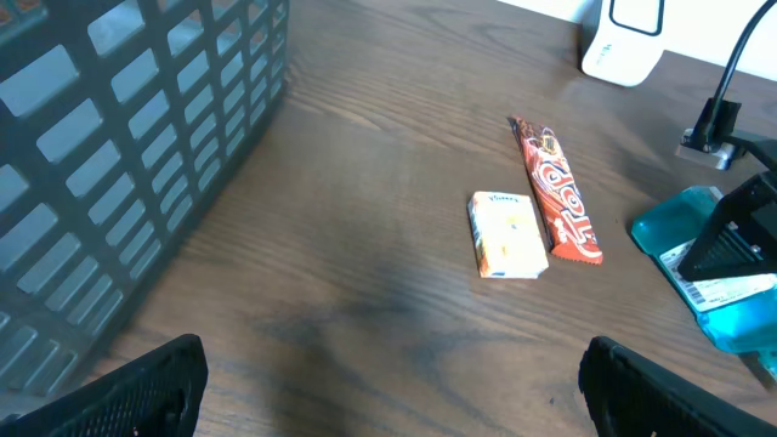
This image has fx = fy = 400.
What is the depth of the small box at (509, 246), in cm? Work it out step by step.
Real size ≈ 7.6 cm
Opposite edges: (500, 193), (515, 277)
Apparent size = √((515 − 500)² + (277 − 193)²) = 85 px
Distance from the camera = focal length × real size / apparent size = 400 × 7.6 / 85 = 35.8 cm
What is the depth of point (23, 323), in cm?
16.4
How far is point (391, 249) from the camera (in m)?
0.331
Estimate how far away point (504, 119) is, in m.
0.444
